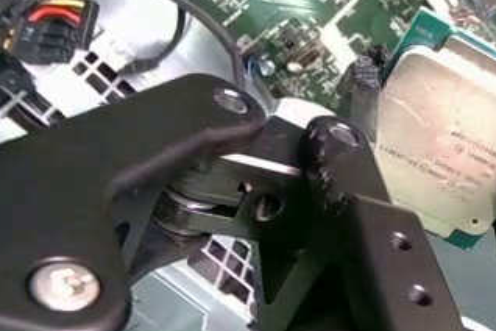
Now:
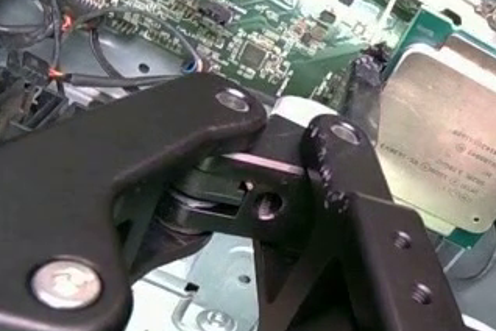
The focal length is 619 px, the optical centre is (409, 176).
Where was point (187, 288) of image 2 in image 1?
hidden
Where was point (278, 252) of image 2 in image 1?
on the gripper
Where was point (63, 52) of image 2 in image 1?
out of view
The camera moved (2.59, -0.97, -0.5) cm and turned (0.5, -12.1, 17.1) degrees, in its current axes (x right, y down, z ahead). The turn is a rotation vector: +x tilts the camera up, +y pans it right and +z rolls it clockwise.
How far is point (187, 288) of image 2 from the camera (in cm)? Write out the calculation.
Same point in image 1: hidden, so can't triangulate
Depth by eye: about 30.8 cm
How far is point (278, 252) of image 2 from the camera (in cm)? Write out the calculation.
Same point in image 1: it moves with the camera, so can't triangulate
Depth by eye: about 11.4 cm
